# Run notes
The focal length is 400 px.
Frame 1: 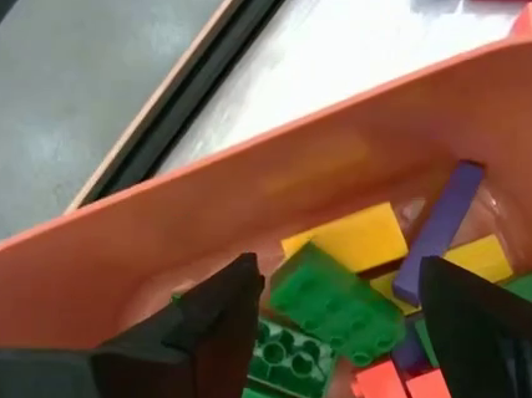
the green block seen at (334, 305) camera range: 18.2 cm
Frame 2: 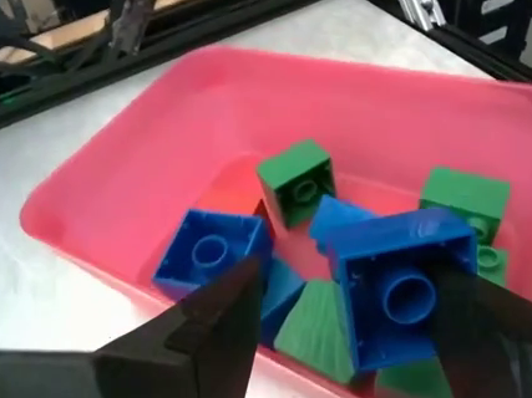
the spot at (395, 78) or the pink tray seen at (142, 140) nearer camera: the spot at (395, 78)
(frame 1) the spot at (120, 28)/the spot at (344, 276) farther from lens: the spot at (120, 28)
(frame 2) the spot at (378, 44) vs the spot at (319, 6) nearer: the spot at (378, 44)
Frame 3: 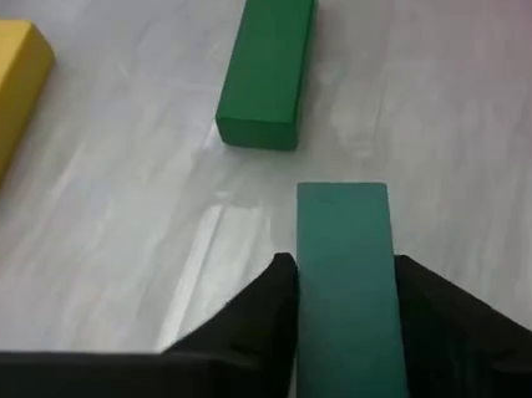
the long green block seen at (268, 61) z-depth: 12.0 cm
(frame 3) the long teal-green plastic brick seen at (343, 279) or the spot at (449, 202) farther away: the spot at (449, 202)
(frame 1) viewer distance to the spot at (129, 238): 16.8 cm
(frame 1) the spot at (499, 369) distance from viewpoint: 6.7 cm
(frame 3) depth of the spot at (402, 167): 11.6 cm
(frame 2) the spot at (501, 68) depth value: 25.6 cm
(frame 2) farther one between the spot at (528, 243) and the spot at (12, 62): the spot at (12, 62)
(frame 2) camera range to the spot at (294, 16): 36.3 cm
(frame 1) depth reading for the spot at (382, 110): 13.4 cm
